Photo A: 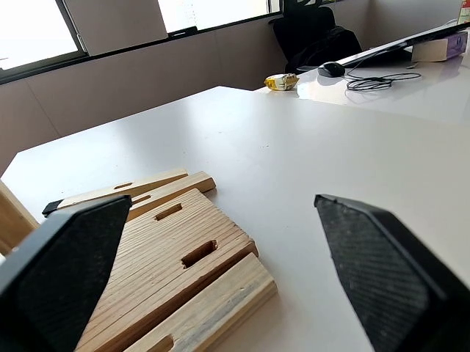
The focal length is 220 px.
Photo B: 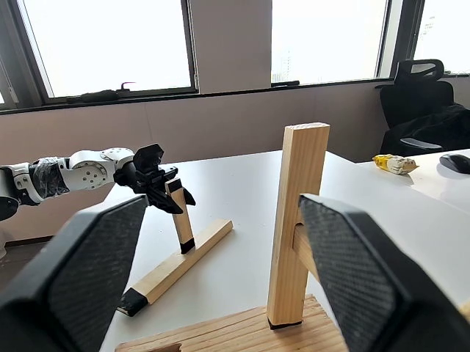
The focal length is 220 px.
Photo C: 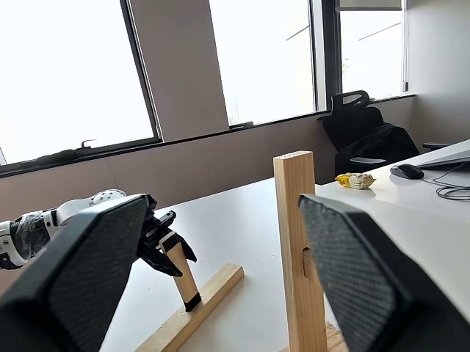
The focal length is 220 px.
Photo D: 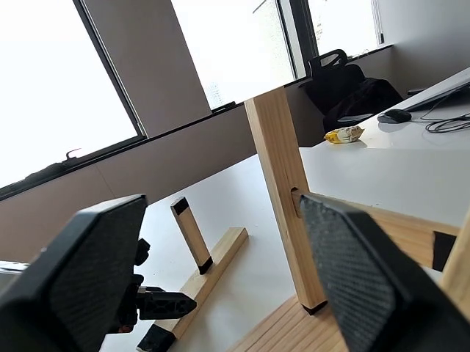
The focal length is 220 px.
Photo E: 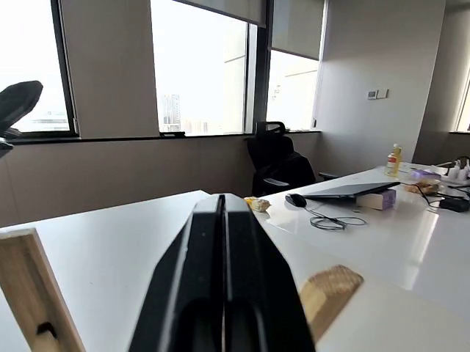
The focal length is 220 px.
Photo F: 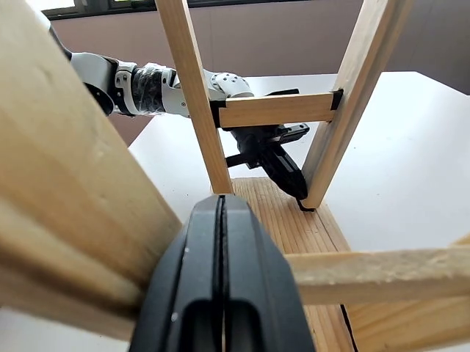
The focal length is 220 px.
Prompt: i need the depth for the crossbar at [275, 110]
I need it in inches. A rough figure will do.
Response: 8 inches

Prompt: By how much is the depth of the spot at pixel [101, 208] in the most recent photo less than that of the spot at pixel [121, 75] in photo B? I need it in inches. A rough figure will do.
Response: 50 inches

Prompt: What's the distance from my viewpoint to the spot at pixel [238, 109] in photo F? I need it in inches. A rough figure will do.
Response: 8 inches

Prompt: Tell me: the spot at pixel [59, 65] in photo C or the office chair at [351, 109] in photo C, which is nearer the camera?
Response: the spot at pixel [59, 65] in photo C

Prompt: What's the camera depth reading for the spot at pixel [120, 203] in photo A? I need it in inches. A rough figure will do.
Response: 3 inches

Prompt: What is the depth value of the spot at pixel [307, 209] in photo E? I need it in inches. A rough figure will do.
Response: 32 inches

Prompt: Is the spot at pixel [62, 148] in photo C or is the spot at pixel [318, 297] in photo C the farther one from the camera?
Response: the spot at pixel [62, 148] in photo C

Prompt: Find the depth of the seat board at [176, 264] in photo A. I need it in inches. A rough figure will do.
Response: 8 inches

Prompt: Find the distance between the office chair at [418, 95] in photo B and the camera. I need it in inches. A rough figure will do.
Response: 53 inches

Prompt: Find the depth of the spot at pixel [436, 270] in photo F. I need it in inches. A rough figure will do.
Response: 3 inches

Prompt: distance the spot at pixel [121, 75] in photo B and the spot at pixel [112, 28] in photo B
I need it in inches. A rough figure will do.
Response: 9 inches

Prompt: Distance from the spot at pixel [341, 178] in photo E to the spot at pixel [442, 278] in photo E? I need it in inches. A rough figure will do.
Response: 32 inches

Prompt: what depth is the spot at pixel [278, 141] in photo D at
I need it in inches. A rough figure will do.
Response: 8 inches

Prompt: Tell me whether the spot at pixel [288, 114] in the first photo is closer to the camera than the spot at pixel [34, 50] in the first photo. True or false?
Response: true

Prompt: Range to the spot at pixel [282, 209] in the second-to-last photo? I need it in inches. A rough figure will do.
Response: 32 inches

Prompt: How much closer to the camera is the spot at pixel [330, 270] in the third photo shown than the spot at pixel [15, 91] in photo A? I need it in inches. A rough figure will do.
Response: 39 inches

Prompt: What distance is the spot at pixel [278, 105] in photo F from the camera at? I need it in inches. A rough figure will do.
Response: 8 inches

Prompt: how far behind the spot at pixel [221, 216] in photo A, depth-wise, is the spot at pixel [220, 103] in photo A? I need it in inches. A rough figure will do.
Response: 19 inches

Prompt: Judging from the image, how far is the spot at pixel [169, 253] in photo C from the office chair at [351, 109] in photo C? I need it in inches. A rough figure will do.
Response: 69 inches

